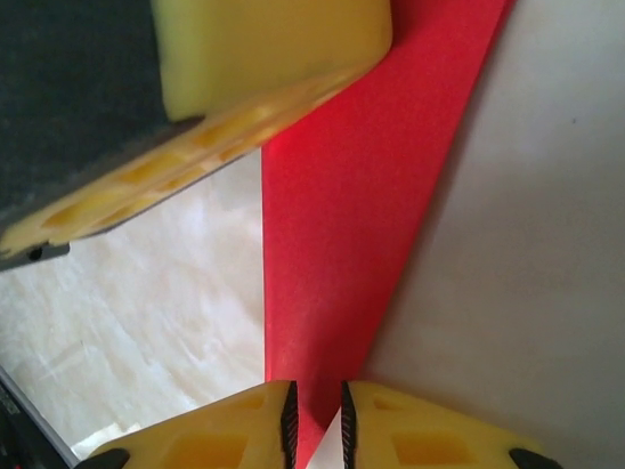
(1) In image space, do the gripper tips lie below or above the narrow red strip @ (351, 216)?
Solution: below
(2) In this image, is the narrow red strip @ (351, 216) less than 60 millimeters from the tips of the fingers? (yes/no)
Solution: yes
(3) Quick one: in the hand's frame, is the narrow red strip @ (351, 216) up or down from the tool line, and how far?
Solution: 39 millimeters up
